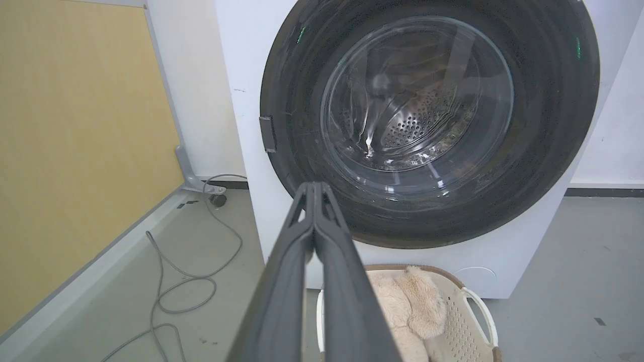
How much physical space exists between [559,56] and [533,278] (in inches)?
25.35

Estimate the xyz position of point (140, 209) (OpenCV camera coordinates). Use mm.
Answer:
(-657, 127, 891)

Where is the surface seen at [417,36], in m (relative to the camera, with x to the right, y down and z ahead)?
(0.147, -0.207, 0.364)

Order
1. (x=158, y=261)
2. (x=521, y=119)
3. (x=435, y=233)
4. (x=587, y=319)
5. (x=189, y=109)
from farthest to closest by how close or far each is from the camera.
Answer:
(x=189, y=109) → (x=158, y=261) → (x=587, y=319) → (x=435, y=233) → (x=521, y=119)

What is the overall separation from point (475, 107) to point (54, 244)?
1.034 metres

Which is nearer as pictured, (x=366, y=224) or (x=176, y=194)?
(x=366, y=224)

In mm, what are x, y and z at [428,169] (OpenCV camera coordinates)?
(217, -11, 488)

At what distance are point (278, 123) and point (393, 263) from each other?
1.321ft

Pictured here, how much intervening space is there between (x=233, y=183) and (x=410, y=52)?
100.2 centimetres

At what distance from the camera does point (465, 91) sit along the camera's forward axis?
16.19 inches

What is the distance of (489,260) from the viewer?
0.536 metres

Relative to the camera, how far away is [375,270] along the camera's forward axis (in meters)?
0.550

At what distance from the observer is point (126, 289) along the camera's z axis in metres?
0.723

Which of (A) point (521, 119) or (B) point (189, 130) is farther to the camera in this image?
(B) point (189, 130)

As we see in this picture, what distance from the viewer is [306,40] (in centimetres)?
34.8

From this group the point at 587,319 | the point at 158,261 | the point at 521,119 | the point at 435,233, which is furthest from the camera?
the point at 158,261

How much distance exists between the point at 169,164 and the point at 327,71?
91.4 cm

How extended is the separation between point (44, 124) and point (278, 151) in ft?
2.078

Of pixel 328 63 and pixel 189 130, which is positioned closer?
pixel 328 63

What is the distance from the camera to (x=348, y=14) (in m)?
0.326

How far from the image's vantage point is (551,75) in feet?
1.068

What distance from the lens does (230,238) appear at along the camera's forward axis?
0.902 metres

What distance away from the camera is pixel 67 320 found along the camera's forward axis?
63.4 centimetres
